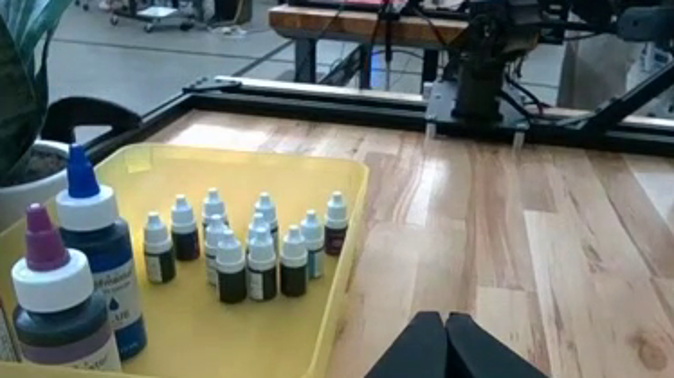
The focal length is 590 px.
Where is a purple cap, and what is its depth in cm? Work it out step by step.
Location: (45, 256)
Edge pixels: (27, 214), (52, 268)
Span in pixels = sqrt((52 - 27)**2 + (268 - 214)**2) = 60 px
Actual span ~ 2.2 cm
Depth = focal length * actual span / span in pixels = 590 * 2.2 / 60 = 21.6 cm
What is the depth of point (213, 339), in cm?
34.6
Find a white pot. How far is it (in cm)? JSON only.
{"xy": [9, 200], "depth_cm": 34.1}
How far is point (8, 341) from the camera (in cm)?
25.7
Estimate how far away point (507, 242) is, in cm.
48.2
